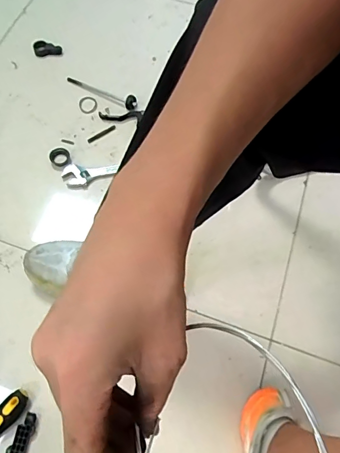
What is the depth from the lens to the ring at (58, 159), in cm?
84.0
